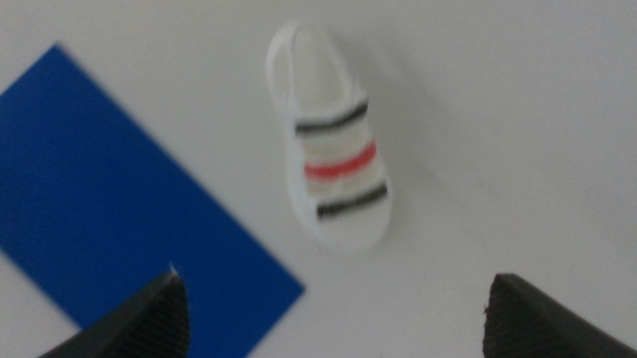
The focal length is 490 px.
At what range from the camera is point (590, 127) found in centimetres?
31.5

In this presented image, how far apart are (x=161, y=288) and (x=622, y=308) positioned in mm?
301

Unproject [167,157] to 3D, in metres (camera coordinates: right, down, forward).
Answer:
(-0.087, -0.012, 0.281)

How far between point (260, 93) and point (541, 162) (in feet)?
0.58

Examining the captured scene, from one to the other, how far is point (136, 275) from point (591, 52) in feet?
1.02

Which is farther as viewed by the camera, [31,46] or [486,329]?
[31,46]

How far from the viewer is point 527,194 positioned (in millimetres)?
305

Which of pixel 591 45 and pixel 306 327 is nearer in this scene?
pixel 306 327

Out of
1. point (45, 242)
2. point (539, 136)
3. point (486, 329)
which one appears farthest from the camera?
point (539, 136)

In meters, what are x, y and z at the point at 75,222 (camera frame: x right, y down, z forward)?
(-0.135, 0.024, 0.272)

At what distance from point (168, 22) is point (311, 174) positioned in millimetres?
127

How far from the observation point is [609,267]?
12.05 inches

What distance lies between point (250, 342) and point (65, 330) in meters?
0.10

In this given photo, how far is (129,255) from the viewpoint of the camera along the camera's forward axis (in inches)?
10.75

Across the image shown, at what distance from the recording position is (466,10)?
31.2cm

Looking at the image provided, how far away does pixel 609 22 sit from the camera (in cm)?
32.4

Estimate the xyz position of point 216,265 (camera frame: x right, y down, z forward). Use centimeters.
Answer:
(-5.8, 4.9, 27.9)

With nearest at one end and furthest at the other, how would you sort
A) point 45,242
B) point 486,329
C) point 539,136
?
point 486,329 → point 45,242 → point 539,136

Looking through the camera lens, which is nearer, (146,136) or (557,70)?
(146,136)

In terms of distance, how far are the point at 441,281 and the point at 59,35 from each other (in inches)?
10.37

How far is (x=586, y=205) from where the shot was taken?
309 millimetres

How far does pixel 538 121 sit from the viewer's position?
311mm

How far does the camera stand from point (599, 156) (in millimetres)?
313
